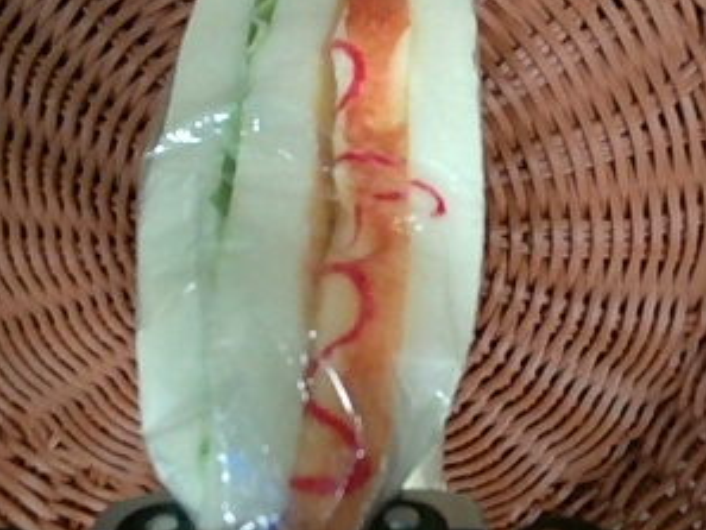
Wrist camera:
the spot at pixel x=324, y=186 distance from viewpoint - 5.6 inches
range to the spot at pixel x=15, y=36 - 9.0 inches
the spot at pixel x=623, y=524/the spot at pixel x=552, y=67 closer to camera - the spot at pixel x=552, y=67
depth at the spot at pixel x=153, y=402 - 5.2 inches
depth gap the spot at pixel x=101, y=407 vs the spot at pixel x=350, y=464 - 5.7 inches
